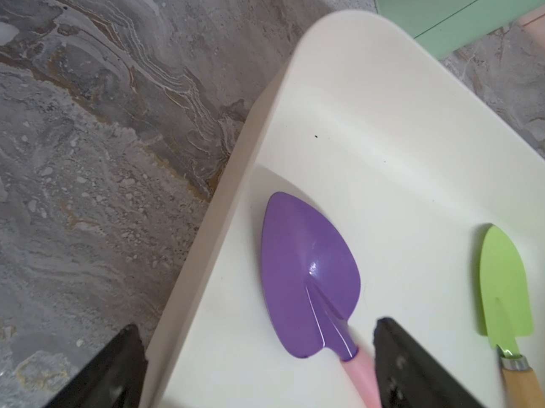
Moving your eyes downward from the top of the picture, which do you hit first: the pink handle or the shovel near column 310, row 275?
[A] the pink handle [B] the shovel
B
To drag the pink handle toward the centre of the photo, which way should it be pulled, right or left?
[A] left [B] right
A
